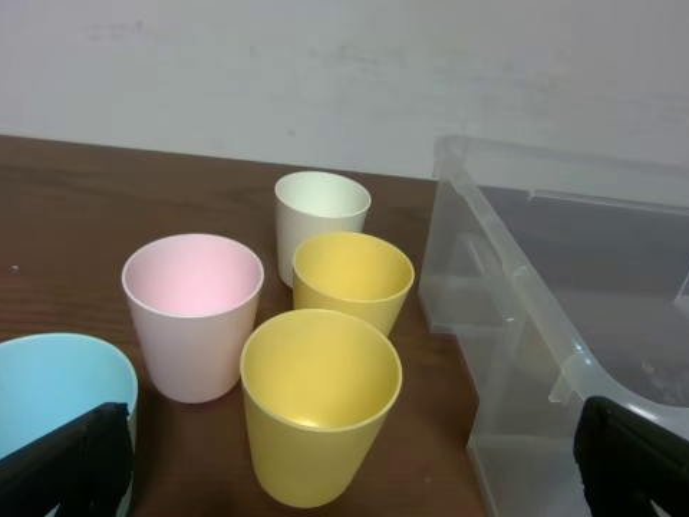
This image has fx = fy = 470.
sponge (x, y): Not visible.
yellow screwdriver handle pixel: No yellow screwdriver handle in this image.
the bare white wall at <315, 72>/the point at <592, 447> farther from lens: The bare white wall at <315, 72>.
